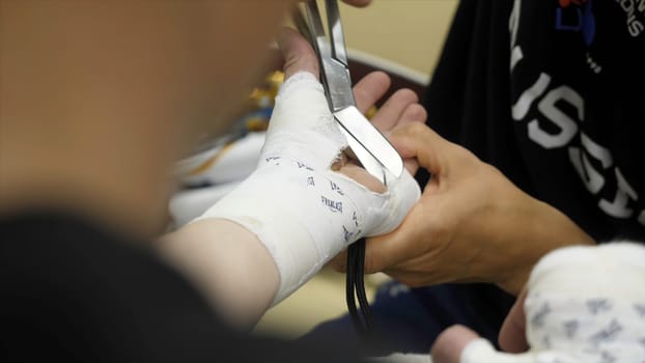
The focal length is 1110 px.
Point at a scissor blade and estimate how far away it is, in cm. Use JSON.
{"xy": [369, 140], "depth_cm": 85.9}
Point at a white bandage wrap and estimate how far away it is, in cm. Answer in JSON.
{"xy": [309, 189], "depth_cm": 78.1}
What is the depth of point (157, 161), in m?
0.51
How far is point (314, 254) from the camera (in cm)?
75.1
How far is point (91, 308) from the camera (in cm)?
46.8
